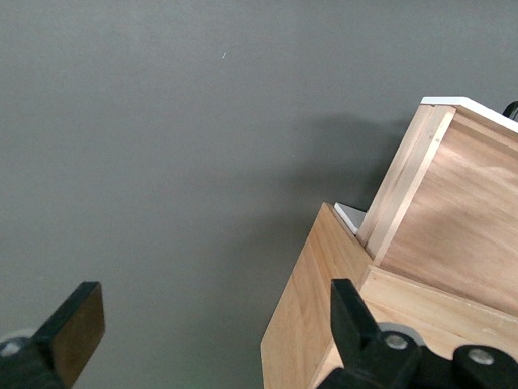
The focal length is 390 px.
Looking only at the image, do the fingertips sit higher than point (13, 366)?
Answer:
yes
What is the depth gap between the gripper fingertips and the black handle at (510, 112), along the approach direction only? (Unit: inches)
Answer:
10.1
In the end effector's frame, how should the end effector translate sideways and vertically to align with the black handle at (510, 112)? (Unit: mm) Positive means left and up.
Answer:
[-294, 88]
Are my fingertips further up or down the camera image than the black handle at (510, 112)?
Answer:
down
